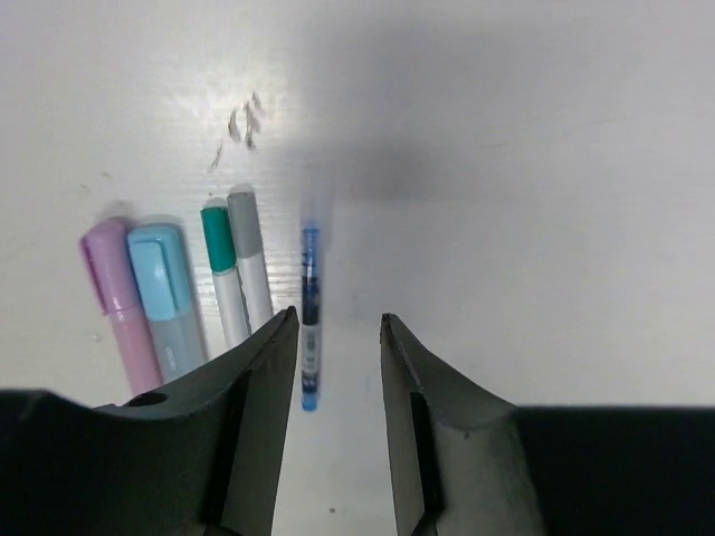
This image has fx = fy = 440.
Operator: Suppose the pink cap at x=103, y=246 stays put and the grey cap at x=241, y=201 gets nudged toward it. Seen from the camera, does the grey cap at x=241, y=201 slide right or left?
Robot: left
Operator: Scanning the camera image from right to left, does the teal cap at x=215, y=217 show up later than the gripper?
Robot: yes
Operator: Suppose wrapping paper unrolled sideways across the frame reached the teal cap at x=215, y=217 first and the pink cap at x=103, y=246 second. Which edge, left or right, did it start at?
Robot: right
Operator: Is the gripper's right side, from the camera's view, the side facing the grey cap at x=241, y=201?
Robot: no
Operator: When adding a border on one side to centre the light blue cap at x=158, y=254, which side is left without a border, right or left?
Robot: right
